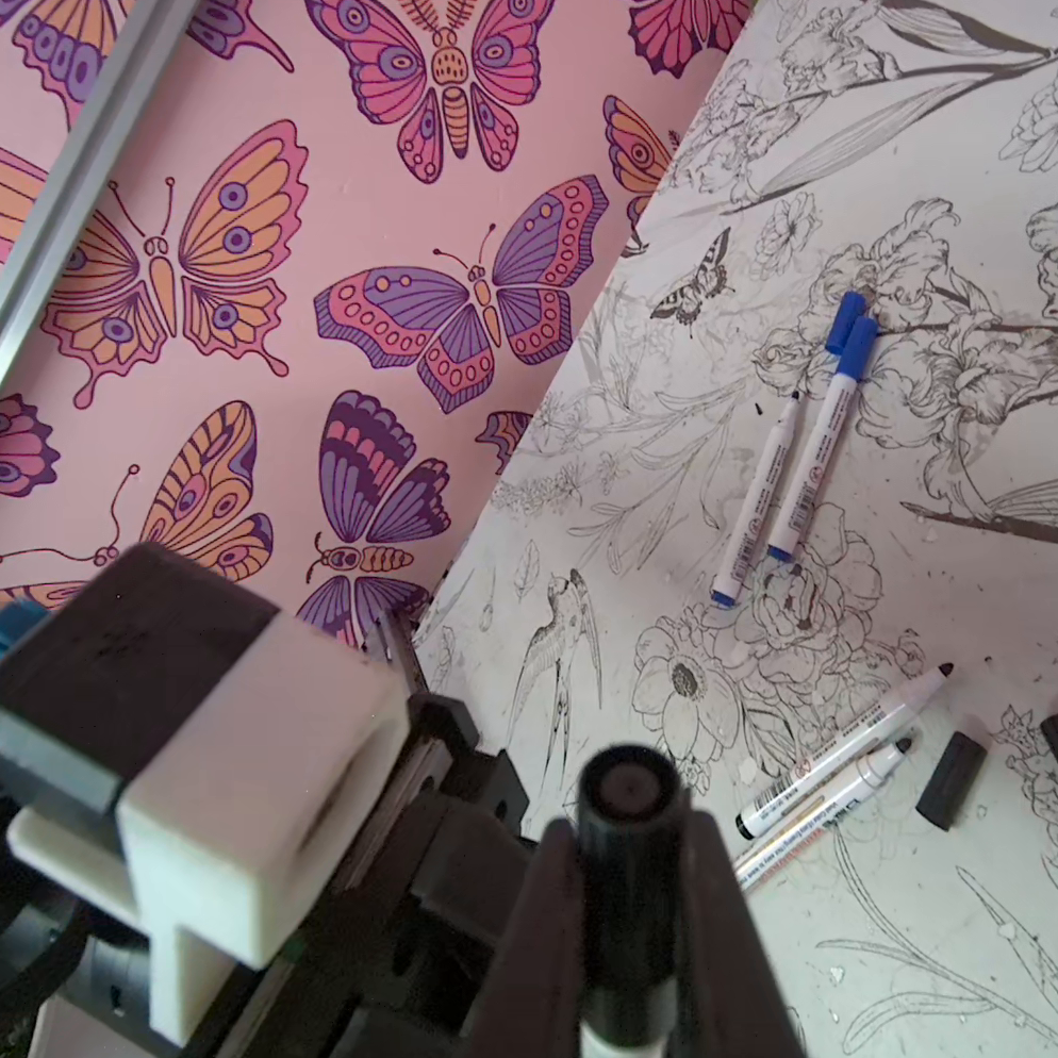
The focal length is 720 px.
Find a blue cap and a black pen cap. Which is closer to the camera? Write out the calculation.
Blue cap: pixel (852, 365), depth: about 40.2 cm
Black pen cap: pixel (632, 791), depth: about 8.4 cm
Compare the depths: 8.4 < 40.2
Answer: black pen cap
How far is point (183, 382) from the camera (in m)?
0.61
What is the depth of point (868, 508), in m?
0.37
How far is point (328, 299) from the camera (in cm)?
64.2
